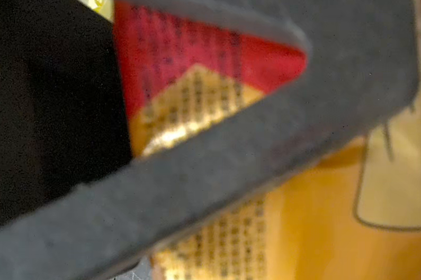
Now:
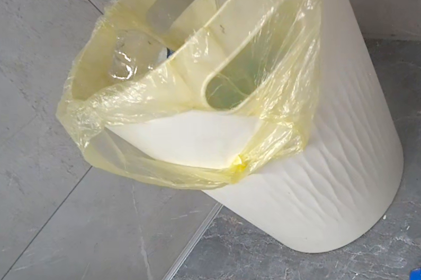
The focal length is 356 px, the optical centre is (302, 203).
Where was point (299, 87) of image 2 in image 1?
out of view
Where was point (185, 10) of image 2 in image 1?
out of view
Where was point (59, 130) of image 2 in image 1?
out of view
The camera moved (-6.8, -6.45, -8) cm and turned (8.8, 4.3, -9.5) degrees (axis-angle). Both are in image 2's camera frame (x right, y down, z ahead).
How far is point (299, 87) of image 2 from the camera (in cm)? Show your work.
Match in image 1: out of view, so can't triangulate
Estimated depth: about 25.6 cm
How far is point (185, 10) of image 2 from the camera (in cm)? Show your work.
Match in image 1: out of view, so can't triangulate
Estimated depth: about 42.9 cm
